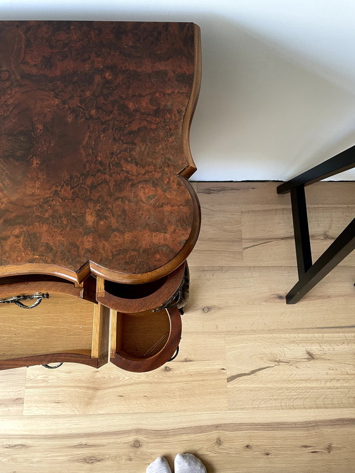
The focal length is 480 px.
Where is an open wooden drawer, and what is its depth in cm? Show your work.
Location: (144, 338)
Edge pixels: (110, 354), (180, 324)
Size in the image = sqrt((180 - 110)^2 + (354 - 324)^2) = 76 px
Real size ≈ 17.0 cm
Distance = focal length * real size / size in the image = 480 * 17.0 / 76 = 107.4 cm
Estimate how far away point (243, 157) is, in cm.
135.0
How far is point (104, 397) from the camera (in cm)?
135.6
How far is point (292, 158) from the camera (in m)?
1.36
